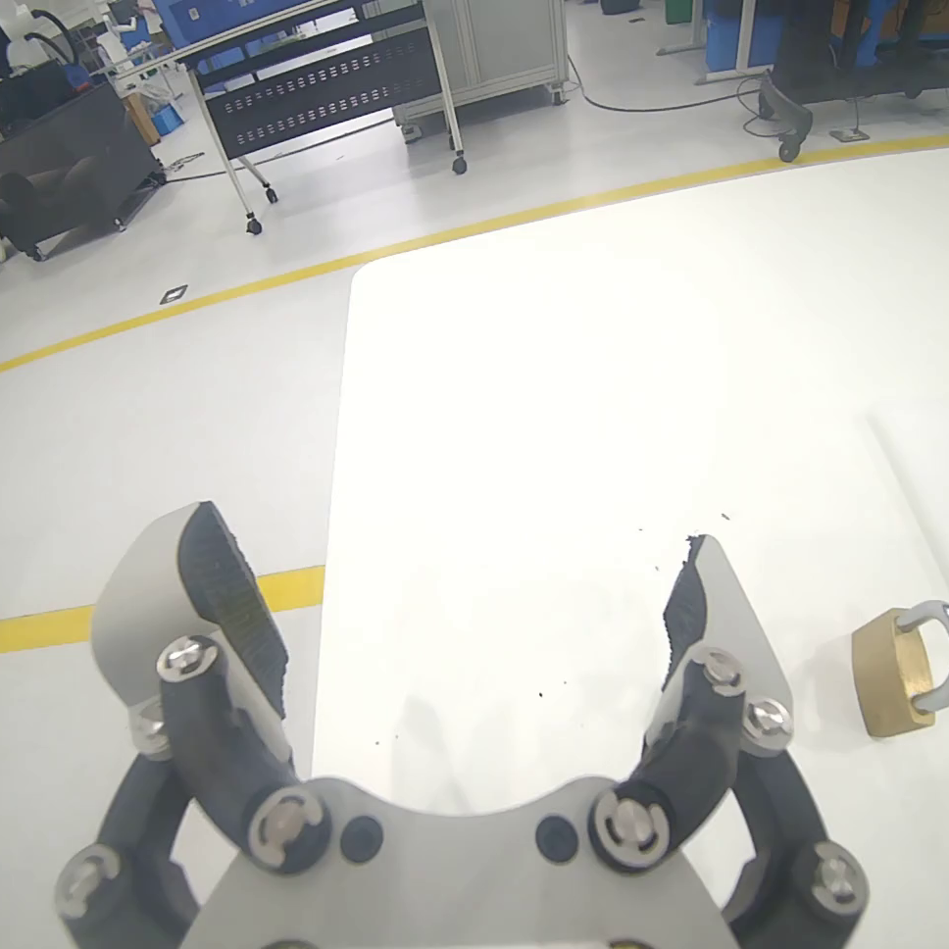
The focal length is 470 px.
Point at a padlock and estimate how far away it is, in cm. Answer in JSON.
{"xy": [900, 699], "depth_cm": 16.8}
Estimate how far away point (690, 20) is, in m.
3.019
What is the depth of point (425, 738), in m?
0.218
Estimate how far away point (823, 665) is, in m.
0.200
